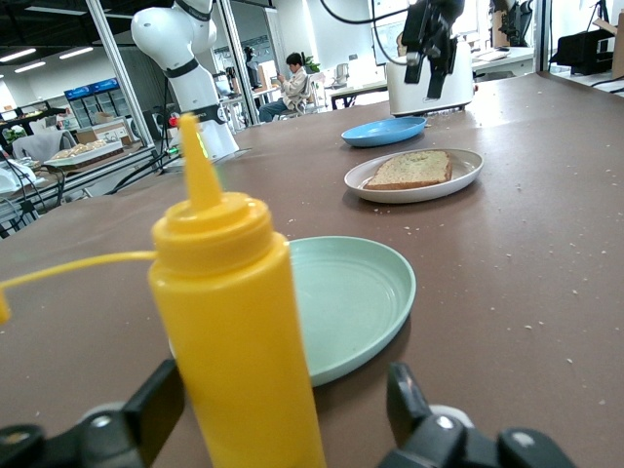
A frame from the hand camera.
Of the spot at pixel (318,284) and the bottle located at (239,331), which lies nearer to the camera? bottle located at (239,331)
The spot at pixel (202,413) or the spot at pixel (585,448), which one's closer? spot at pixel (202,413)
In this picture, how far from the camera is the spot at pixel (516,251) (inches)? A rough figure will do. 13
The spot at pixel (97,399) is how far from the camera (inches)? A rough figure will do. 11
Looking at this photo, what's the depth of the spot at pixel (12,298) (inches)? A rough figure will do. 19
